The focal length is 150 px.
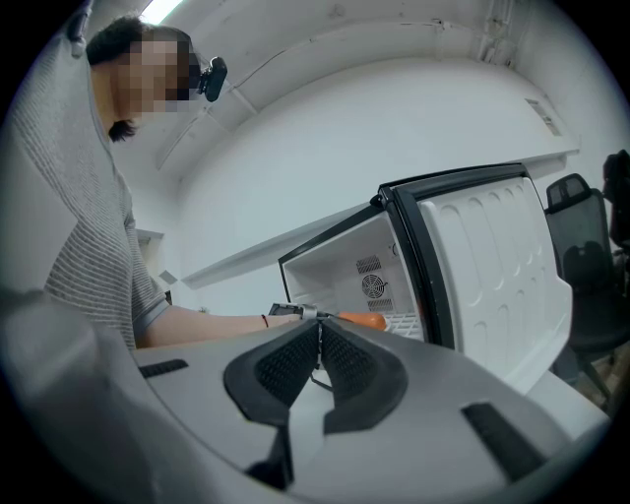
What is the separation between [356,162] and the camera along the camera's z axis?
0.896 meters

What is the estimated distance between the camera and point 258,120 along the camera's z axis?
1288mm

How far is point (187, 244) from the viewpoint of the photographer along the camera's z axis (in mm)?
1485

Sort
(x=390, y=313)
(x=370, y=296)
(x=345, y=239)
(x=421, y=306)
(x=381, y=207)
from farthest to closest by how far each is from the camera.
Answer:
(x=370, y=296)
(x=390, y=313)
(x=345, y=239)
(x=381, y=207)
(x=421, y=306)

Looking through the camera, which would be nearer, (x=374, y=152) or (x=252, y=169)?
(x=374, y=152)

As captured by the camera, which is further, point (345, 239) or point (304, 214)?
point (304, 214)

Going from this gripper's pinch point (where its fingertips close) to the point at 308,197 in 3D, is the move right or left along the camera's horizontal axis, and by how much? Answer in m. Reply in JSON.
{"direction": "left", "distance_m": 0.059}

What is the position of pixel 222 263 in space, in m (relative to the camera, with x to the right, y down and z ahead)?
(-0.913, 0.136, 1.284)

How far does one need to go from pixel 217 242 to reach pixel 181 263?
33.93 inches

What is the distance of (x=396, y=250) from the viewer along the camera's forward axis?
1.371ft

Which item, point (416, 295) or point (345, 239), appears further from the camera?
point (345, 239)

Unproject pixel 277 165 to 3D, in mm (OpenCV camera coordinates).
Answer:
(-338, -684, 1107)

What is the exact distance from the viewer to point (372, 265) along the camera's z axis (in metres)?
0.481

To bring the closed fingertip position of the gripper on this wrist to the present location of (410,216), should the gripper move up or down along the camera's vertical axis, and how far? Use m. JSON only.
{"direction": "up", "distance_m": 0.095}

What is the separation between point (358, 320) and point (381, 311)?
0.167 m

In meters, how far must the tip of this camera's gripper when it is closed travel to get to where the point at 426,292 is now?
0.152

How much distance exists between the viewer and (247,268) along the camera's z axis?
125.8 centimetres

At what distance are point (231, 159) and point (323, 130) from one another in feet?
3.388

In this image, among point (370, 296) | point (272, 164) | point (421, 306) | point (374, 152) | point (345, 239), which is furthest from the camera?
point (272, 164)

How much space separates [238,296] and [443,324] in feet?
4.908

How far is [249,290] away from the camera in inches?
48.58

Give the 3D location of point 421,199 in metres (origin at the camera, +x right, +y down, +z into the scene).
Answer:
(0.137, -0.066, 0.170)

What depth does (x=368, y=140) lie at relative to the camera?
880 mm

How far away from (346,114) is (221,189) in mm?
1368

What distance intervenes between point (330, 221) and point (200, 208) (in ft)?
5.116

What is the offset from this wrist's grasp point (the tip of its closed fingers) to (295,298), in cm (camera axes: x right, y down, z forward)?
(-6.8, 11.2, 37.2)

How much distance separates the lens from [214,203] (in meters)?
1.352
